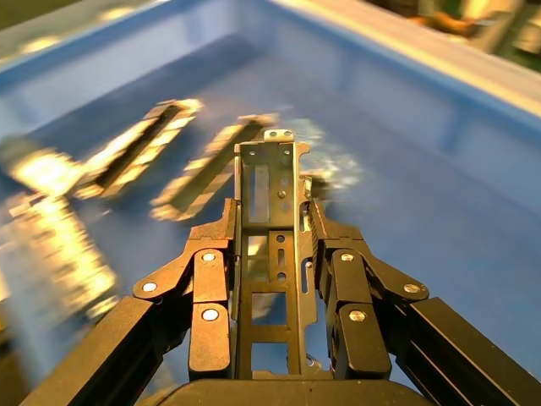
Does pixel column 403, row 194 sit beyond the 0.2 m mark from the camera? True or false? True.
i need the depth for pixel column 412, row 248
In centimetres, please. 30.3
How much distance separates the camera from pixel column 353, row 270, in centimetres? 10.4
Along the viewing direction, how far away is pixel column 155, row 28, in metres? 0.423
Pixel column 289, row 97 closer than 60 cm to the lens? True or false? True.
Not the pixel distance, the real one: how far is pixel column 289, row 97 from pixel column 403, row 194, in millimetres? 169
